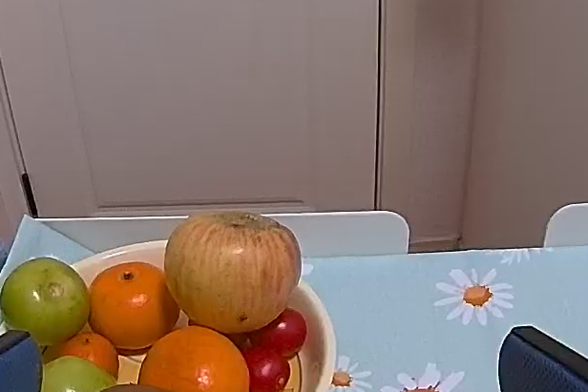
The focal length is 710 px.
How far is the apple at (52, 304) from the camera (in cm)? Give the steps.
Physical span ≈ 5.2 cm
Endpoints: (7, 278), (85, 324)
Apparent span = √((85 − 7)² + (324 − 278)²) = 91 px
Distance from the camera = focal length × physical span / apparent span = 710 × 5.2 / 91 = 40.6 cm
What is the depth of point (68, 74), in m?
1.379
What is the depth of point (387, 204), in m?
1.531
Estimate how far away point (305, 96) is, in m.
1.396
